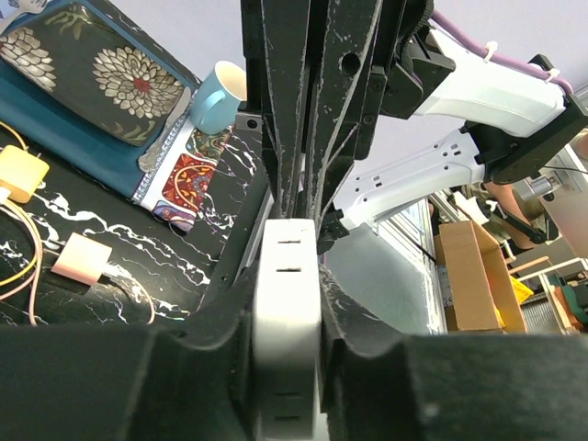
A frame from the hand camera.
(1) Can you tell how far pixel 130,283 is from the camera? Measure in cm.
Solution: 41.2 cm
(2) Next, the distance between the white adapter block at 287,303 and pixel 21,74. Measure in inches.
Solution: 20.2 in
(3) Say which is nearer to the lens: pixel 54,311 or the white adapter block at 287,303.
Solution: The white adapter block at 287,303
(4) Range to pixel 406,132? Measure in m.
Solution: 0.803 m
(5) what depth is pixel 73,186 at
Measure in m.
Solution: 0.419 m
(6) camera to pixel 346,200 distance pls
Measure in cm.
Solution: 49.6 cm
